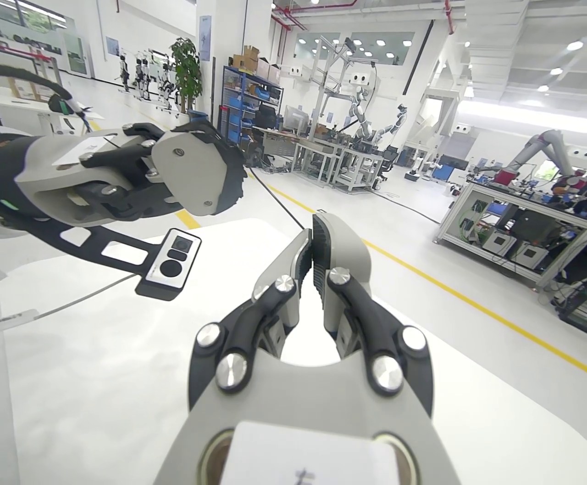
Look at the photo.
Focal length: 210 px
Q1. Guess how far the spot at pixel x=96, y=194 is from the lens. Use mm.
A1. 117 mm

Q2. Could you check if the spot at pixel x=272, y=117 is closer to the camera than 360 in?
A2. yep

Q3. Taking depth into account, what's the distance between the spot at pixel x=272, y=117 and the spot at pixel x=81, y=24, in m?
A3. 5.185 m

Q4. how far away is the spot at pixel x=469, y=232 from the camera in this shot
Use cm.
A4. 280.1 cm

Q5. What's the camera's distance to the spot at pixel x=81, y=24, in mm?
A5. 4676 mm

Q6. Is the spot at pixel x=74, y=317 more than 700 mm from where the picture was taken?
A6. nope

